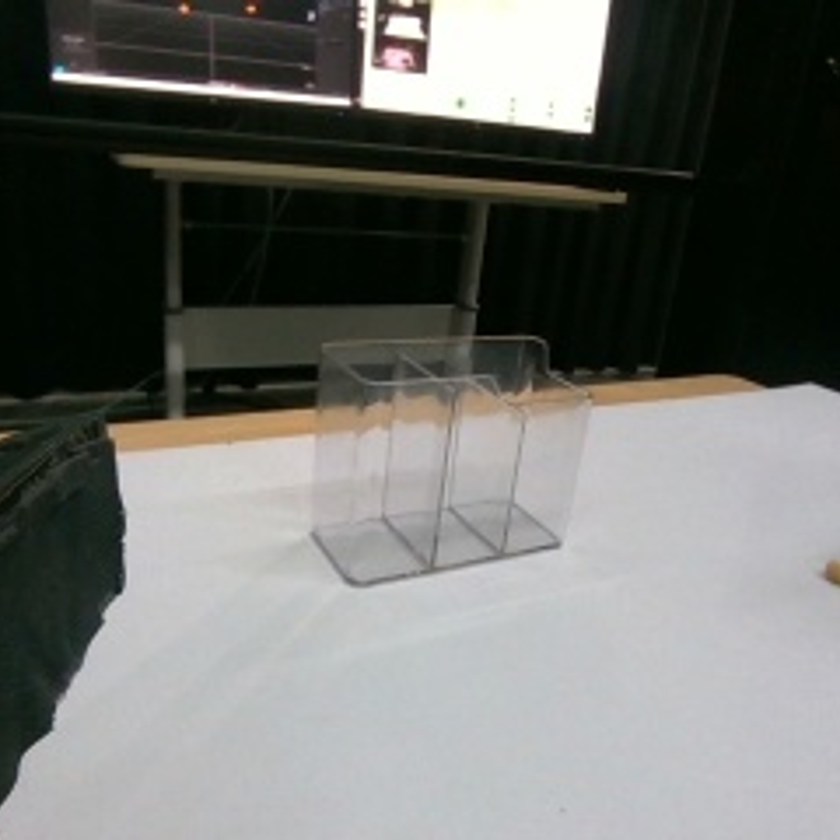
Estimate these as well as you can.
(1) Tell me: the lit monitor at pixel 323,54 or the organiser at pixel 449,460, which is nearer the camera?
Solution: organiser
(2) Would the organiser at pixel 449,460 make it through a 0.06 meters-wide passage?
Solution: no
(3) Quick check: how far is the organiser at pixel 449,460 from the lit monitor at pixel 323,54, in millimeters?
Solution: 1520
